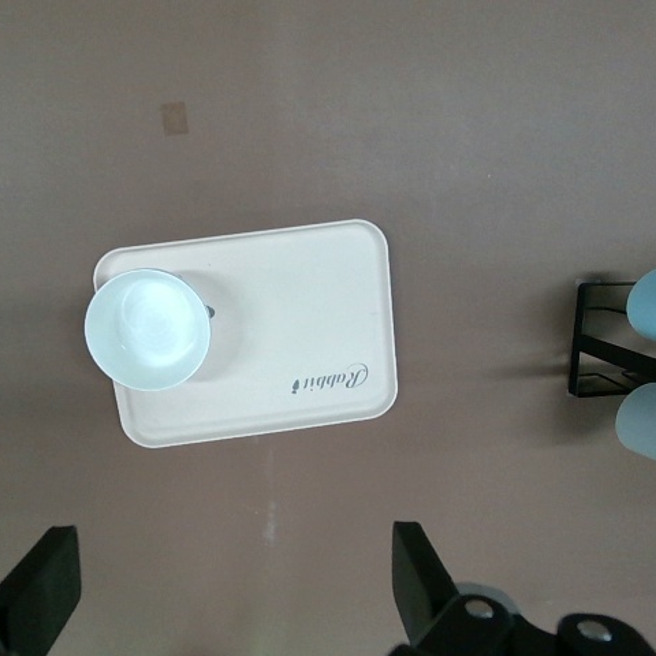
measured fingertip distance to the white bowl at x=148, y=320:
41 cm
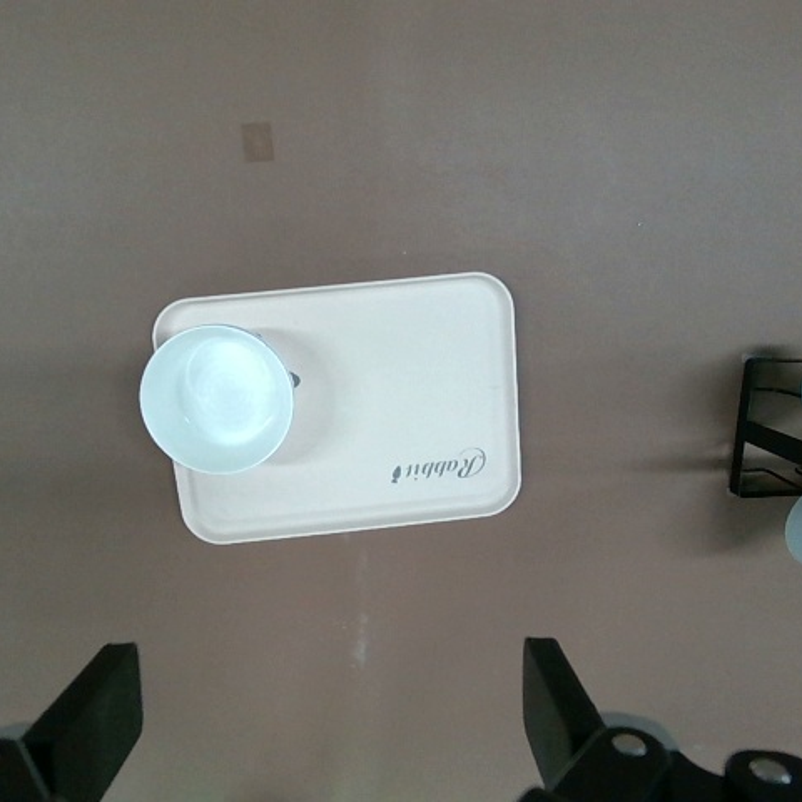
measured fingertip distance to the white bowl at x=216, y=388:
41 cm
